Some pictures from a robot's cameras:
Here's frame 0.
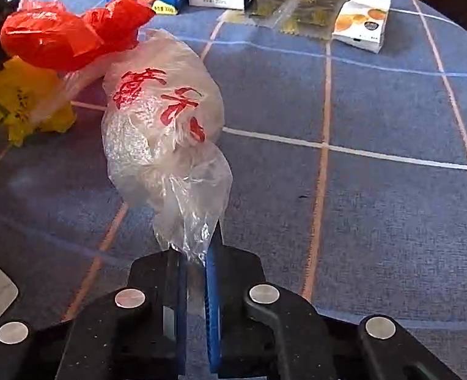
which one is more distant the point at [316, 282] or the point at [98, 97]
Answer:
The point at [98, 97] is the farther one.
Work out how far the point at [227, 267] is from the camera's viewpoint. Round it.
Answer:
Maybe 0.10 metres.
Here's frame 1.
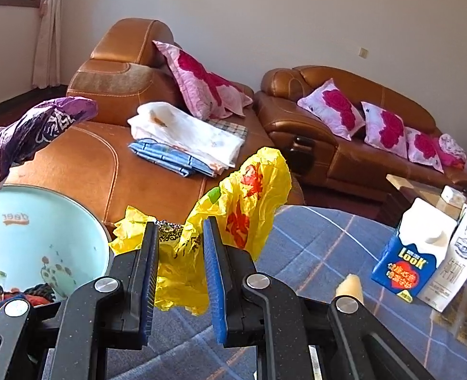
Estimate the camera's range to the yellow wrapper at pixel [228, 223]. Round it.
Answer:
Approximately 0.13 metres.
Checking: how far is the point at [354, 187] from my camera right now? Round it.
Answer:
1.95 metres or so.
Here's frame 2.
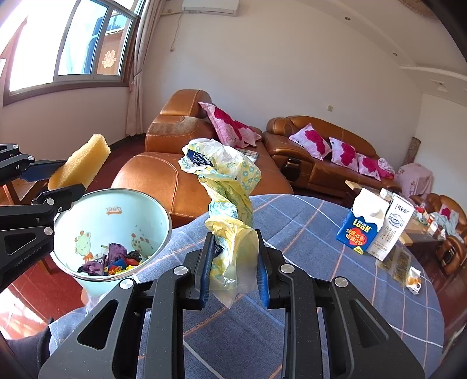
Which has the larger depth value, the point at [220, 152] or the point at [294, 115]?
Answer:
The point at [294, 115] sits farther back.
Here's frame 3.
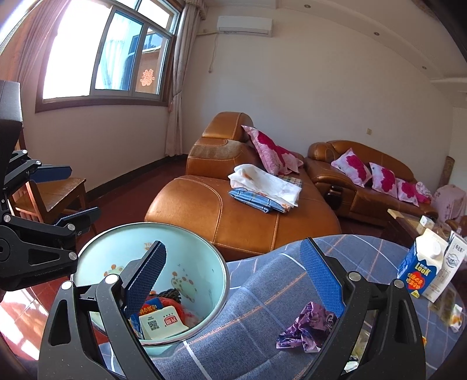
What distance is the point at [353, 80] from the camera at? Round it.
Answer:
Roughly 1.78 metres from the viewpoint.
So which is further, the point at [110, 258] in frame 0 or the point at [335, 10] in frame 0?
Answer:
The point at [335, 10] in frame 0 is deeper.
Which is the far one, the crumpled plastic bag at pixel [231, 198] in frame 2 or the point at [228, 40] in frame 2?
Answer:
That would be the point at [228, 40] in frame 2.
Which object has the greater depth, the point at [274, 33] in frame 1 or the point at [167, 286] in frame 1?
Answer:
The point at [274, 33] in frame 1, by depth.
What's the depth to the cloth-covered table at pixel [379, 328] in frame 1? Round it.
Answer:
The camera is 0.06 metres from the cloth-covered table at pixel [379, 328] in frame 1.
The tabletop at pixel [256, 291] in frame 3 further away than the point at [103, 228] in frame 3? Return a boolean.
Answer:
false
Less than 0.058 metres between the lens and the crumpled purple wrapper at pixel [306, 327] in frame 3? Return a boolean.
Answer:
false
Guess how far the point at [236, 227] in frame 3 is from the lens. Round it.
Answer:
The depth is 0.75 metres.
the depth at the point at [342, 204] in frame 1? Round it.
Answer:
It's 1.93 metres away.
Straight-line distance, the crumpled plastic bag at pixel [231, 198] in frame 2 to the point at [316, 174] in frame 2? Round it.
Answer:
Somewhere around 1.85 metres.
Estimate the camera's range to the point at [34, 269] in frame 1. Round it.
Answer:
The camera is 0.34 metres from the point at [34, 269] in frame 1.
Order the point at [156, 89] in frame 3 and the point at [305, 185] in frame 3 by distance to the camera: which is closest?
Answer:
I'd say the point at [305, 185] in frame 3.
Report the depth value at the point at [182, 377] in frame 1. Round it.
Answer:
0.17 metres or so.
